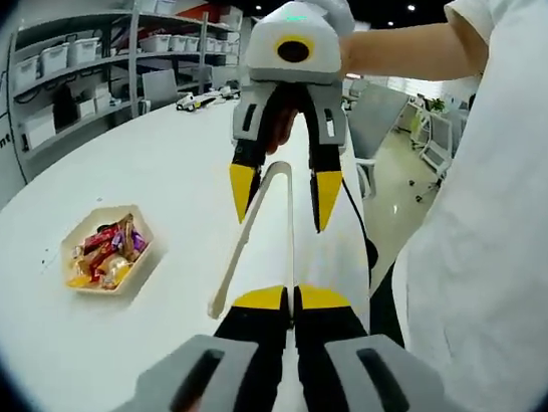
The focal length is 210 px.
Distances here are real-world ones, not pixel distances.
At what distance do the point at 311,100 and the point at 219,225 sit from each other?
0.282 meters

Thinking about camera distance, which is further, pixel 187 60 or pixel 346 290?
pixel 187 60

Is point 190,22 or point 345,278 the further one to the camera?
point 190,22

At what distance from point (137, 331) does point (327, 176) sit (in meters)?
0.297

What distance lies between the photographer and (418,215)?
5.687 ft

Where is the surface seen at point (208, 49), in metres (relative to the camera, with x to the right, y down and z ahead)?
(-1.244, -2.763, 2.916)

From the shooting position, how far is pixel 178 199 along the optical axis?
0.427 meters

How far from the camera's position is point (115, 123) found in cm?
202.6

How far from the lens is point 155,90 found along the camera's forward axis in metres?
2.054

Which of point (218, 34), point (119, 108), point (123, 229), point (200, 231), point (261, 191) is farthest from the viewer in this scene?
point (218, 34)

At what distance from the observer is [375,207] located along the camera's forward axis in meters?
1.821

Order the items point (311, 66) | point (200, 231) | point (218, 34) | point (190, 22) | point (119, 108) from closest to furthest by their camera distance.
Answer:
point (311, 66) → point (200, 231) → point (119, 108) → point (190, 22) → point (218, 34)

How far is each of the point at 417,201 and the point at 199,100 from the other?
2256 mm

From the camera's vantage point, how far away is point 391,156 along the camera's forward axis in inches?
115.00

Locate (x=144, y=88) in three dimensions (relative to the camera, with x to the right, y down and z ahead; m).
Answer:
(-1.604, -1.362, 1.912)

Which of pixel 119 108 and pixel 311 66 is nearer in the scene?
pixel 311 66

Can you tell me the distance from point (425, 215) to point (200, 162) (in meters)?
2.086

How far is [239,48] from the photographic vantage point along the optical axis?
3790 millimetres

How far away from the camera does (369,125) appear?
0.936m

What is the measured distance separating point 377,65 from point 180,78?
398.7cm

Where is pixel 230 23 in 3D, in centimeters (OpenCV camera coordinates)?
(-105.9, -397.8, 331.8)

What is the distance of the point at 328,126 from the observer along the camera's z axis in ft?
0.520

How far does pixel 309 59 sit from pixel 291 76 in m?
0.027
